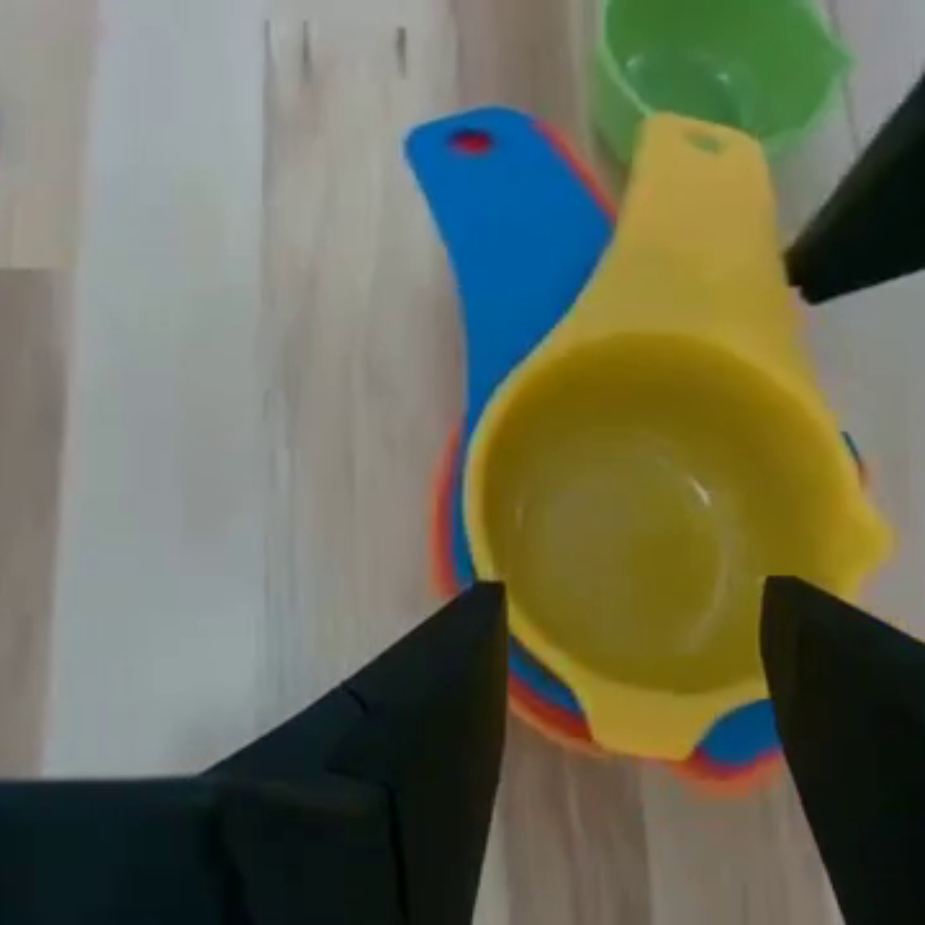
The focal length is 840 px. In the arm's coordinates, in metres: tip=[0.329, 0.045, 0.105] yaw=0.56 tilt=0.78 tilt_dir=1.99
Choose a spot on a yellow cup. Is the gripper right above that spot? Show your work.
Yellow cup: at (625, 538)
Going straight down, the gripper lands at: (579, 679)
Error right in the picture ≈ 0.012 m
Error up in the picture ≈ 0.031 m
Picture right, in the arm's axes = (cos(yaw), sin(yaw)) = (cos(0.56), sin(0.56)) = (0.847, 0.531)
Picture up, in the arm's axes = (-sin(yaw), cos(yaw)) = (-0.531, 0.847)
Move = error right · picture right + error up · picture up = 0.012 · (0.847, 0.531) + 0.031 · (-0.531, 0.847) = (-0.006, 0.033) m
New position = tip + move = (0.329, 0.045) + (-0.006, 0.033) = (0.323, 0.078) m
Distance to move = √((-0.006)² + 0.033²) = 0.034 m
Lined up (within 0.02 m)? 0.034 ≥ 0.02, so no
